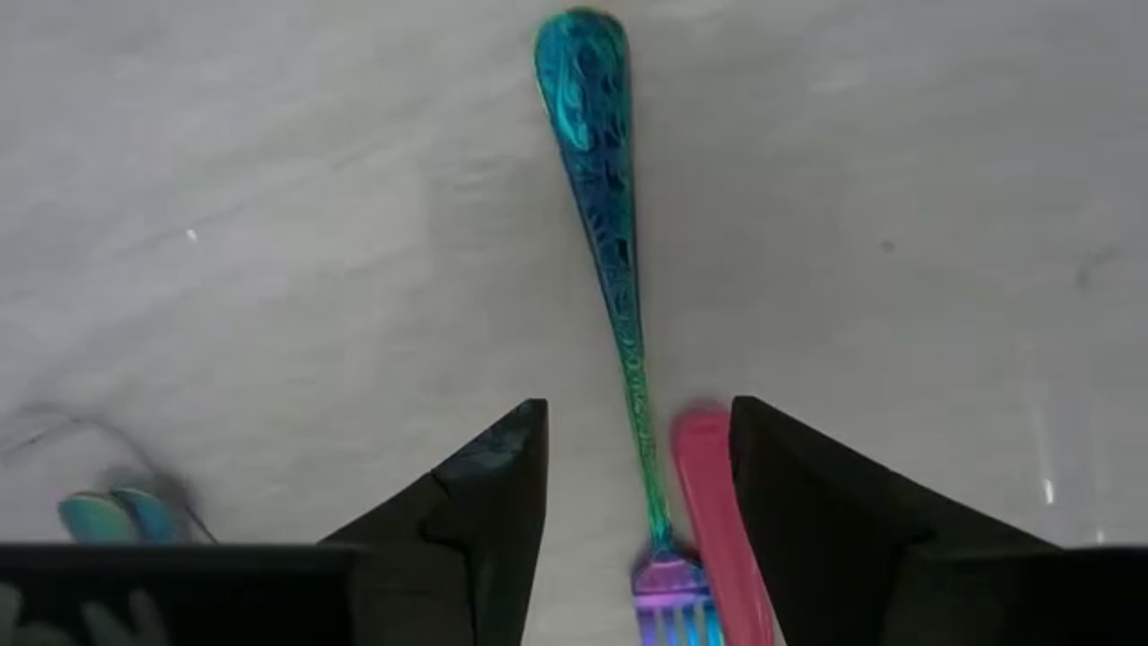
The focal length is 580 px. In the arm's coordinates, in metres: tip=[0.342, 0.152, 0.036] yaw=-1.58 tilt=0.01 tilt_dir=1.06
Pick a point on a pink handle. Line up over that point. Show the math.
Pink handle: at (704, 422)
Going straight down, the gripper lands at: (621, 359)
Gap right in the image ≈ 0.020 m
Gap up in the image ≈ -0.016 m
Image right, in the arm's axes = (cos(yaw), sin(yaw)) = (cos(-1.58), sin(-1.58)) = (-0.009, -1.000)
Image up, in the arm's axes = (-sin(yaw), cos(yaw)) = (1.000, -0.009)
Move = gap right × image right + gap up × image up = 0.020 × (-0.009, -1.000) + (-0.016) × (1.000, -0.009) = (-0.016, -0.020) m
Goal = tip + move = (0.342, 0.152) + (-0.016, -0.020) = (0.326, 0.132) m
Length of the move = √((-0.016)² + (-0.020)²) = 0.026 m
Lined up before moving (within 0.02 m)? 0.026 ≥ 0.02, so no
